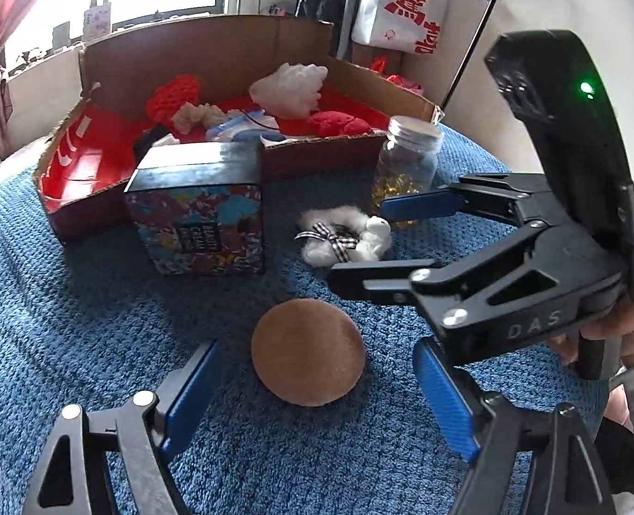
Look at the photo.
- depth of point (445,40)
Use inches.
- 31.8 inches
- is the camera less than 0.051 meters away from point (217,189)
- no
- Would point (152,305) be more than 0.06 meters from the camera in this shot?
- yes
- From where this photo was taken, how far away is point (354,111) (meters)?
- 0.350 meters
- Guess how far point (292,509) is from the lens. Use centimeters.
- 8.1 centimeters
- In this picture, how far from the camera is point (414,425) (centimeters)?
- 11.2 centimeters
